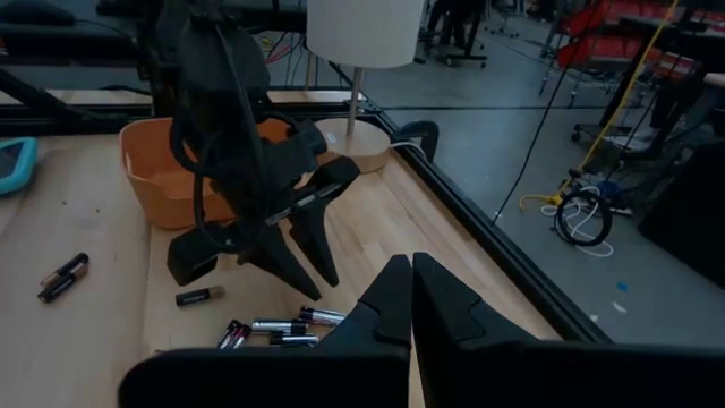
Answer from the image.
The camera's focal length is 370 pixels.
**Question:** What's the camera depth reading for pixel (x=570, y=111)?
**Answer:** 371 centimetres.

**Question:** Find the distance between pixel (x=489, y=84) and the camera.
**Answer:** 410 centimetres.

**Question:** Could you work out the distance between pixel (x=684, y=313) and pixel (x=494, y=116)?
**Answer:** 213 centimetres.

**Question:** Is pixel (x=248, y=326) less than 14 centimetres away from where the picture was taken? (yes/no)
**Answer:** No.

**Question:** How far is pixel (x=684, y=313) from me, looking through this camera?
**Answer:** 163 centimetres.

